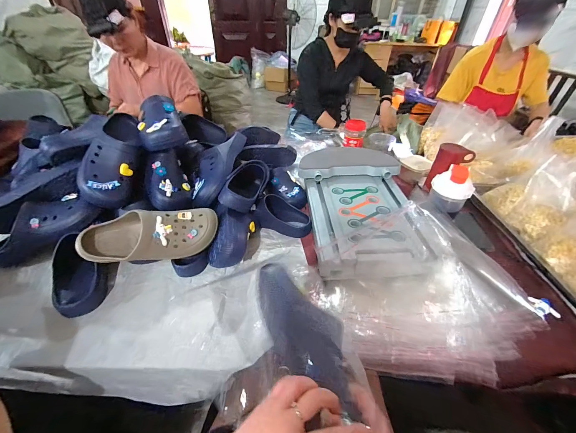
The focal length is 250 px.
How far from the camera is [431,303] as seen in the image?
53.8 cm

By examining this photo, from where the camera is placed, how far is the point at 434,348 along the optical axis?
473 mm

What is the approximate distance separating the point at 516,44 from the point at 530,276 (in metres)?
1.18

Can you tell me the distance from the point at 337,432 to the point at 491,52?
1.72 meters

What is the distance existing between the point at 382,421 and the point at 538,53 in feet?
5.93

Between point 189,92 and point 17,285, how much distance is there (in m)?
1.04

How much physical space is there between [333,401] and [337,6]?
145.1 centimetres

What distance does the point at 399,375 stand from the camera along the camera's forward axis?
17.99 inches

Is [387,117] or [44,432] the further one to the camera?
[387,117]

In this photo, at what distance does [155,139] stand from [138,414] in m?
0.69

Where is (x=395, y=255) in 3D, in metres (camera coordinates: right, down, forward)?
(0.255, 0.091, 0.589)

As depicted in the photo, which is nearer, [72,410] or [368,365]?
[368,365]

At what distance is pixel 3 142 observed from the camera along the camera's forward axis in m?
0.90

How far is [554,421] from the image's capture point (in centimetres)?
76.0

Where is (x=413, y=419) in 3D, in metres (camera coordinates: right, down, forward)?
(0.529, 0.857, 1.051)

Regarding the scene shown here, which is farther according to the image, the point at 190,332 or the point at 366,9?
the point at 366,9

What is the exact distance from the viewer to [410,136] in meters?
1.22

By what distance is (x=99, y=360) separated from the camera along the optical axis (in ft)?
1.55

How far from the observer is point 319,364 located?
34.5 centimetres

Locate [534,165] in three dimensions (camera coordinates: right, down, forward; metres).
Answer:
(0.775, -0.159, 0.782)

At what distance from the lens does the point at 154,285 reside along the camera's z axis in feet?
1.97

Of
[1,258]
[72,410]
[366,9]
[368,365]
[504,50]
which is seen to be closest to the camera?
[368,365]

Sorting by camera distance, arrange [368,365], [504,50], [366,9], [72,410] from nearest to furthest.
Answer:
[368,365] < [72,410] < [366,9] < [504,50]
